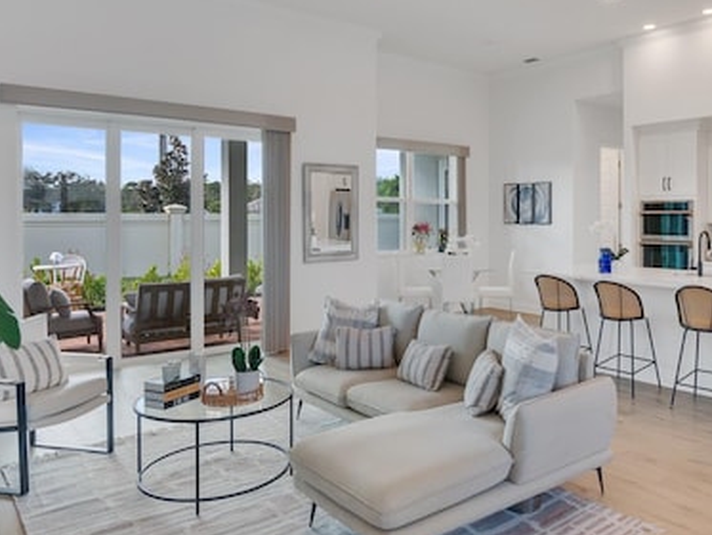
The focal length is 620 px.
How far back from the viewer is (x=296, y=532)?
10.6 feet

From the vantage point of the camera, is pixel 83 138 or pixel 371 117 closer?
pixel 83 138

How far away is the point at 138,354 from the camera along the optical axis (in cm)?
667

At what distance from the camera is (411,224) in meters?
9.28

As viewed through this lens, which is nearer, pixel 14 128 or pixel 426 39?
pixel 14 128

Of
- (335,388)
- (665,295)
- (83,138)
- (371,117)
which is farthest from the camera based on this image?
(371,117)

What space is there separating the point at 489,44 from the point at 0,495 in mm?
6776

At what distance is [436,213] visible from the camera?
954 centimetres

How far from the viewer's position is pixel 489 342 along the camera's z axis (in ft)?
12.5

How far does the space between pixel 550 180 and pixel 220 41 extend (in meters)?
4.92

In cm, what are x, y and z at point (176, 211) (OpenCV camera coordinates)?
(-179, -60, 663)

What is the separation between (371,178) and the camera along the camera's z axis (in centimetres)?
760

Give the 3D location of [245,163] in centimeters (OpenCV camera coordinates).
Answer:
(-119, -116, 699)

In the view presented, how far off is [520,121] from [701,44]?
3052 millimetres

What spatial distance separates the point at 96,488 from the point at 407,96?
645cm

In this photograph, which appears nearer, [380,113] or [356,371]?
[356,371]

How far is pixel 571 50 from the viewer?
800 centimetres

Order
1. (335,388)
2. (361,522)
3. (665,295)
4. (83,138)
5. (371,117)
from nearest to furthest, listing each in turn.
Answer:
(361,522), (335,388), (665,295), (83,138), (371,117)

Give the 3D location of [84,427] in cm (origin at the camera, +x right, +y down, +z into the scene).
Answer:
(-187, 109, 490)

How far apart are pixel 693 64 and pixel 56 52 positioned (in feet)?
21.6

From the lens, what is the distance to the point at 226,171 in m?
6.92

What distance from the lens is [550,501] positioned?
336cm

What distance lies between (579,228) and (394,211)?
2.69m
